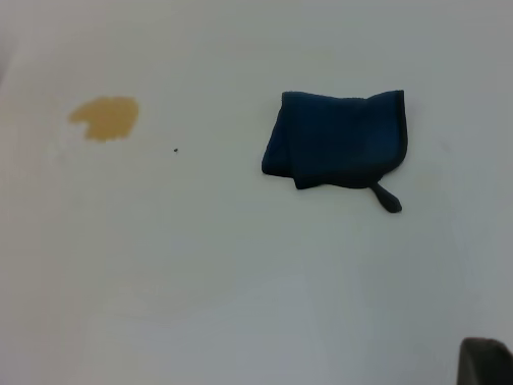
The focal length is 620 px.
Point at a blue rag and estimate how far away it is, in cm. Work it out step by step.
Pixel: (337, 138)
Endpoints: (270, 139), (406, 152)
Apparent size = √((406 - 270)² + (152 - 139)²) = 137 px
Physical size ≈ 12.8 cm
Depth = focal length × physical size / apparent size = 620 × 12.8 / 137 = 57.9 cm
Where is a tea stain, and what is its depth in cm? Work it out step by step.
Pixel: (104, 117)
Endpoints: (68, 119), (136, 119)
Apparent size = 136 - 68 = 68 px
Physical size ≈ 7.1 cm
Depth = focal length × physical size / apparent size = 620 × 7.1 / 68 = 64.7 cm
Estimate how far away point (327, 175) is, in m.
0.56
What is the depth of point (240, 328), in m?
0.50
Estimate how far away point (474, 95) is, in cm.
62.6
